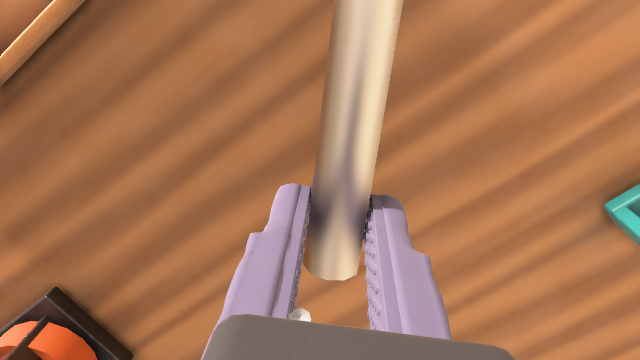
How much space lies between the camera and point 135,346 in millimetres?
418

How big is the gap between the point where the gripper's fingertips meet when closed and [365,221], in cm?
1.3

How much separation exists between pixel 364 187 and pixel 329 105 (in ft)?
0.093

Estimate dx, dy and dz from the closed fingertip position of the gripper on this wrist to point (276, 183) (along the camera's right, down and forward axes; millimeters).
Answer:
(-38, -8, 185)

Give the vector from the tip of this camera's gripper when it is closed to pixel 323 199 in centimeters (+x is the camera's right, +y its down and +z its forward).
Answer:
(-0.5, -0.5, -1.5)

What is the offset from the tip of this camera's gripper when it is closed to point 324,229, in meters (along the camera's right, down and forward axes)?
(-0.005, 0.005, -0.012)

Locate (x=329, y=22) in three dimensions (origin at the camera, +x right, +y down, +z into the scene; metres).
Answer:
(0.006, -0.101, 0.309)

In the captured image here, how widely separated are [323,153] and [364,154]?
0.042 ft

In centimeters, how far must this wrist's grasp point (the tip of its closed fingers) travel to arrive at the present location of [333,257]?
1.7

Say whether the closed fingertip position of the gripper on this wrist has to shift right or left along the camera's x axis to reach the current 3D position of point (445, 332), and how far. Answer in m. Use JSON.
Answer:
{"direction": "right", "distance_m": 0.020}

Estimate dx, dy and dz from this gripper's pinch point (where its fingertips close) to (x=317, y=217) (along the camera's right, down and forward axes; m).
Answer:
(-0.007, 0.001, -0.012)

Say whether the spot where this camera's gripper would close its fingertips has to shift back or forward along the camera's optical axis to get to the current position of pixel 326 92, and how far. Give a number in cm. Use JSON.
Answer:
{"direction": "back", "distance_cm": 2.4}

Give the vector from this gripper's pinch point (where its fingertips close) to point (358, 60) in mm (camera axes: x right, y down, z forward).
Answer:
(4, -44, -34)

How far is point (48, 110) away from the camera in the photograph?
0.341 meters

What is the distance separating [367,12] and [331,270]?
8.2 centimetres

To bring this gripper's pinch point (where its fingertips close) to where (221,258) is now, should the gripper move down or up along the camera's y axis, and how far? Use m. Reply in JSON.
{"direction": "down", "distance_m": 0.051}

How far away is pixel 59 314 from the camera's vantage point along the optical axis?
1.275 ft

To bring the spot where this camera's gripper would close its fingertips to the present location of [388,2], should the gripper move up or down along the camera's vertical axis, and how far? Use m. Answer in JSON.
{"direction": "up", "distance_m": 0.059}

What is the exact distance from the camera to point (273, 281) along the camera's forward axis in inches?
4.29

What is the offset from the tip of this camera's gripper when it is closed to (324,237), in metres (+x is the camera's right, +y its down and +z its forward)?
(-0.005, 0.008, -0.011)
